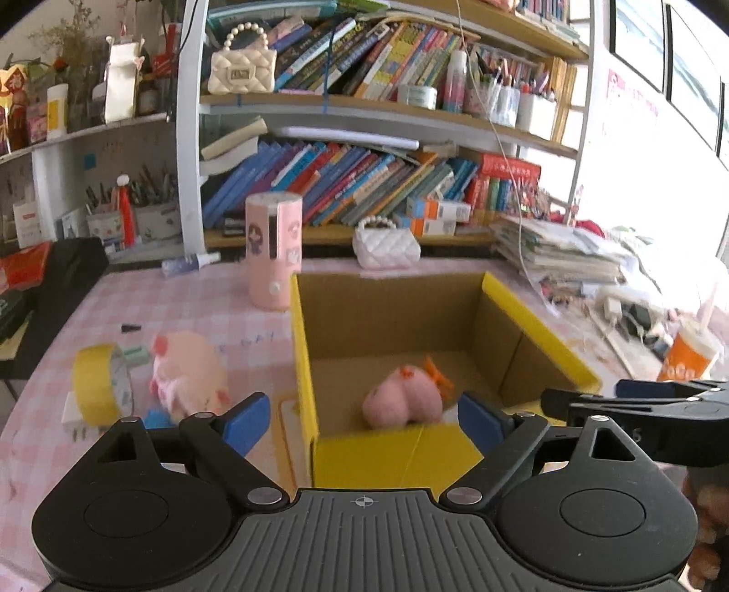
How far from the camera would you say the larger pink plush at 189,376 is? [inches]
10.9 in.

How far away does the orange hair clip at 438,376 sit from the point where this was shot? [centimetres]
34.1 cm.

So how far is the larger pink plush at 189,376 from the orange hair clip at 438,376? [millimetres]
242 mm.

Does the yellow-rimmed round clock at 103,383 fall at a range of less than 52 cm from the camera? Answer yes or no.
Yes.

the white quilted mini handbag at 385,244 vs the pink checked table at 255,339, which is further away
The white quilted mini handbag.

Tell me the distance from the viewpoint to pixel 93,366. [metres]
0.239 m.

